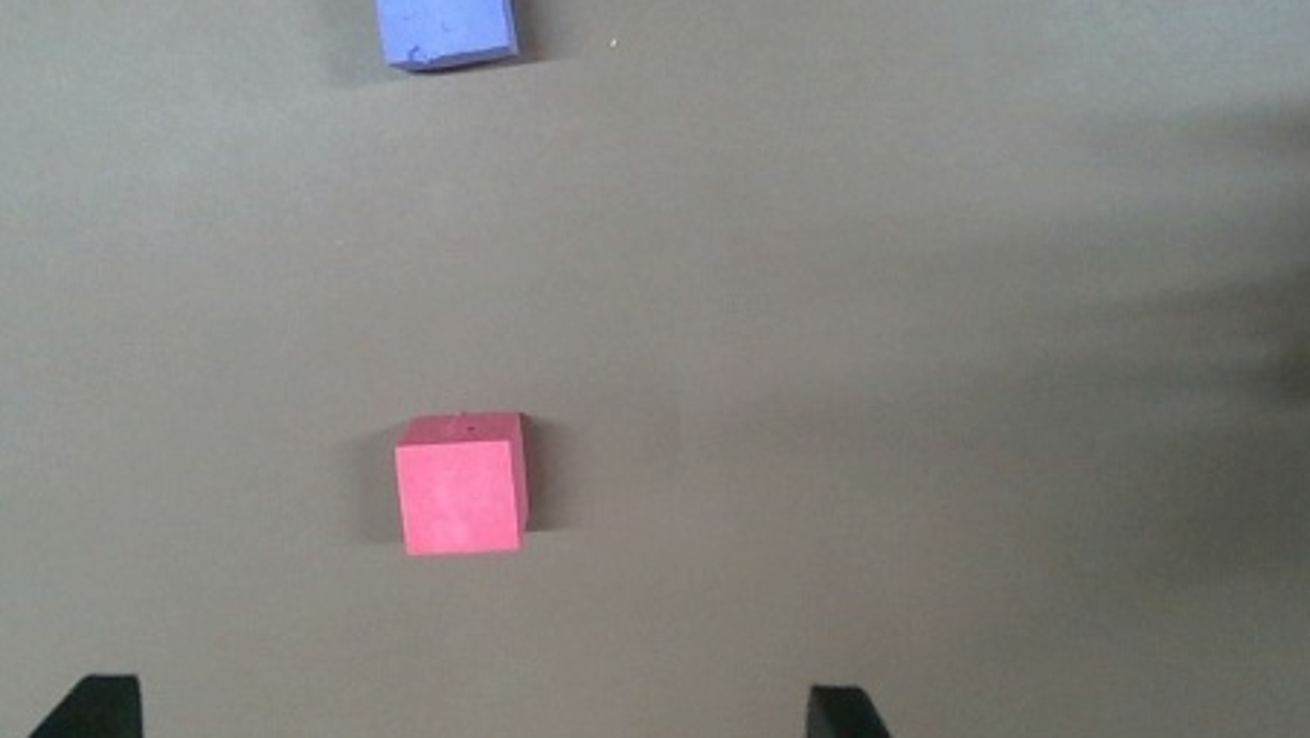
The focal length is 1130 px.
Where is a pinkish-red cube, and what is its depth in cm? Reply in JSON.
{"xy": [463, 457], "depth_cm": 56.8}
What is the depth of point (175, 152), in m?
0.61
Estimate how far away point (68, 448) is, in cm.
64.4
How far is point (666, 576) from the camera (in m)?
0.64
